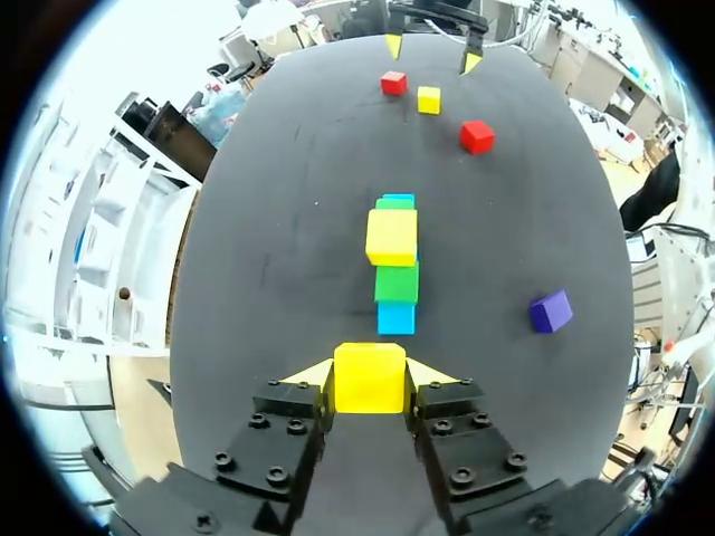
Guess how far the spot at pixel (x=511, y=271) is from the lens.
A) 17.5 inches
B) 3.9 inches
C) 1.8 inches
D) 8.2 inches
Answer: D
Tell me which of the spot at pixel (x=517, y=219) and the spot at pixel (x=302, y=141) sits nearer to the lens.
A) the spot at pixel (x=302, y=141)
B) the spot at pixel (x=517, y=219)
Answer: B
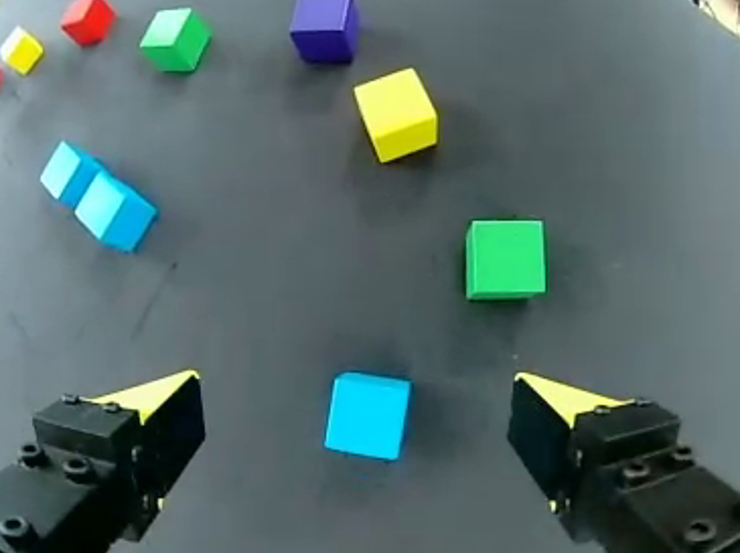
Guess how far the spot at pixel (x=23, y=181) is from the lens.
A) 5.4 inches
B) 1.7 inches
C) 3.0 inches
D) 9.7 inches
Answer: D
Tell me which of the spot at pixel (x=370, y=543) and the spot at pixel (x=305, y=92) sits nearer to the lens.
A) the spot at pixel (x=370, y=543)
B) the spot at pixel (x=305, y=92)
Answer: A
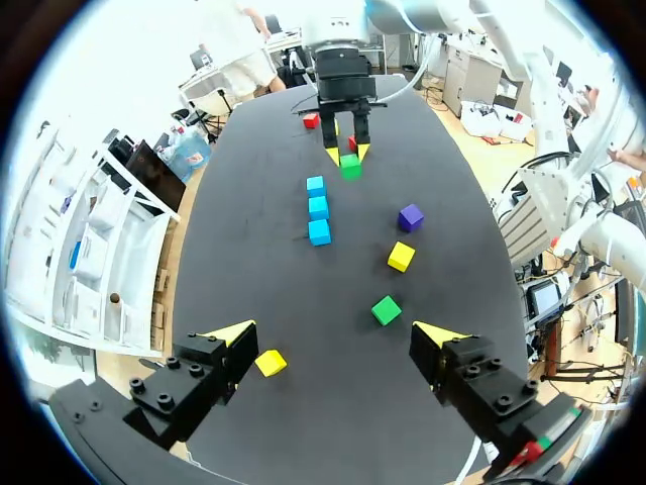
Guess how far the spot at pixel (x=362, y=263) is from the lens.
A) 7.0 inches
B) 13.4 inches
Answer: B
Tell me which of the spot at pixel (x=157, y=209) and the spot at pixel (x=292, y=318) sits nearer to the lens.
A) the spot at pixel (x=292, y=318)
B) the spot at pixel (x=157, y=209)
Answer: A
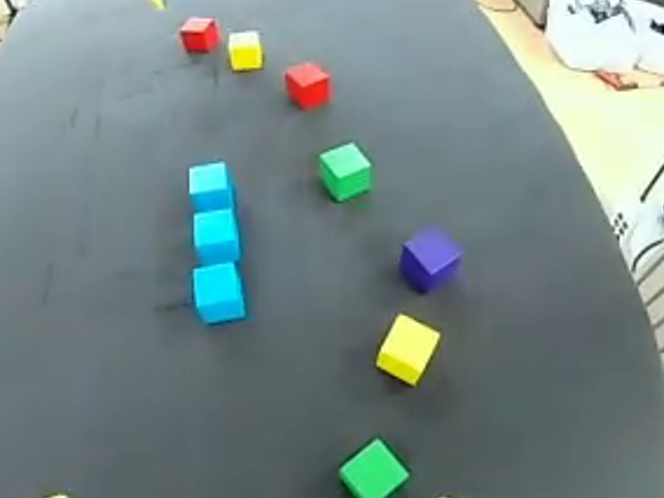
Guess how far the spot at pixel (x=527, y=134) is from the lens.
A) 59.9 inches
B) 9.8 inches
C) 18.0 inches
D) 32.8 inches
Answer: C
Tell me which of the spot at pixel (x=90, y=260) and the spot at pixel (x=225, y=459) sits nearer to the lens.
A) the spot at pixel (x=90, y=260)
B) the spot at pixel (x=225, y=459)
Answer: B
